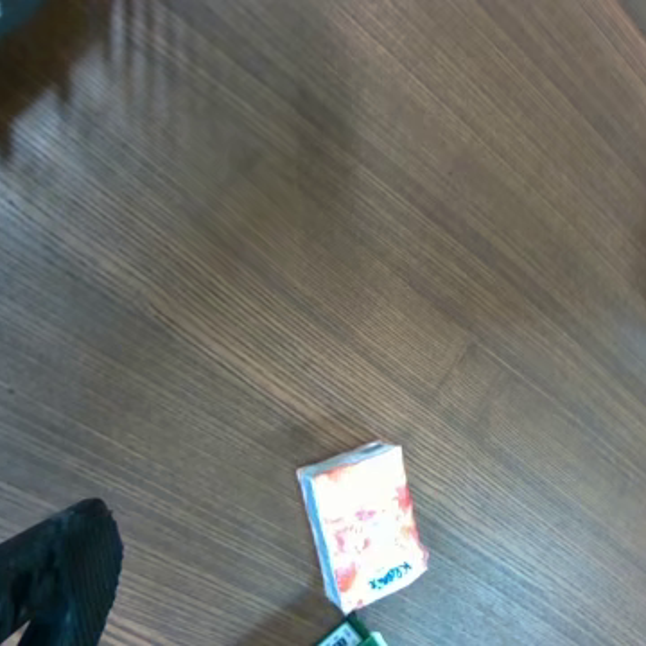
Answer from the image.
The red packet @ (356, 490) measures 5.2 cm across.
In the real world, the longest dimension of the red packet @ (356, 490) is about 7.5 cm.
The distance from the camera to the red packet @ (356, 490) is 29.2 cm.
